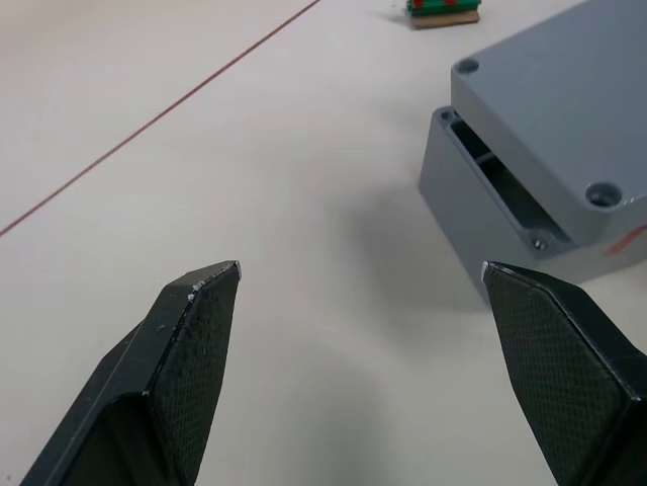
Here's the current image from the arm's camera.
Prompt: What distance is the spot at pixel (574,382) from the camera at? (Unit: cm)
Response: 6.4 centimetres

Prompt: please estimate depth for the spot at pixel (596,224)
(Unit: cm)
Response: 10.1 centimetres

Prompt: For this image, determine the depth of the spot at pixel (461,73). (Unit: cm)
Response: 13.5 centimetres

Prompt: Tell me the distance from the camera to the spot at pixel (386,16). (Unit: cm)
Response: 27.6 centimetres

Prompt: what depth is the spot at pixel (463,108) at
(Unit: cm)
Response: 13.8 centimetres

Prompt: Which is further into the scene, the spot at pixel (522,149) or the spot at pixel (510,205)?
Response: The spot at pixel (510,205)

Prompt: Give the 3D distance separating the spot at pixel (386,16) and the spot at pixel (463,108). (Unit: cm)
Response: 17.7 centimetres

